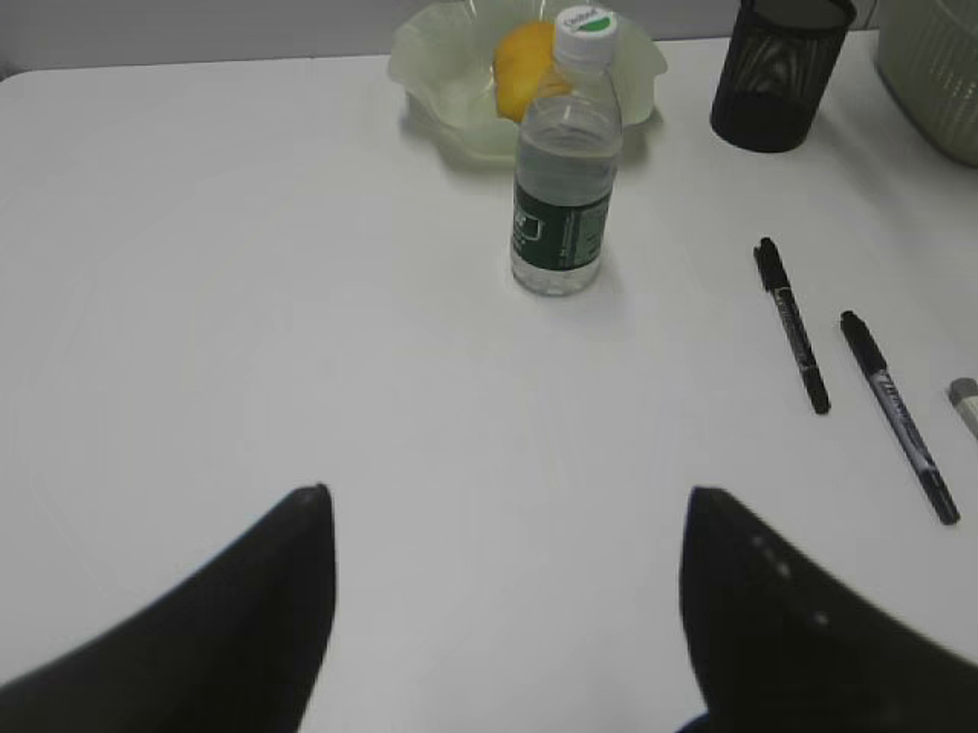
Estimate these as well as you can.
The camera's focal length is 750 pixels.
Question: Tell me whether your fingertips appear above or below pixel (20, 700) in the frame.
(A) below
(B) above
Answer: (B) above

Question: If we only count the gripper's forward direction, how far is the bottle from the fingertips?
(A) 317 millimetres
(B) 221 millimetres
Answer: (A) 317 millimetres

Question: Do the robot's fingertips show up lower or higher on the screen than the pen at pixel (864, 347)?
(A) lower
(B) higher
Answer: (A) lower

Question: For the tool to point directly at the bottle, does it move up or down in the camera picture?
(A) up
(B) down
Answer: (A) up

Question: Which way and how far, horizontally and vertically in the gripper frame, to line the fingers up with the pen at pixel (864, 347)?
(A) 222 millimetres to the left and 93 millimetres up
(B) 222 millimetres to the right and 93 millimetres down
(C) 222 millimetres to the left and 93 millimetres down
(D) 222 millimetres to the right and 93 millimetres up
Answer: (B) 222 millimetres to the right and 93 millimetres down

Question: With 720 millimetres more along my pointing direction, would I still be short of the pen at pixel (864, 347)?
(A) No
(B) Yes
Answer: (A) No

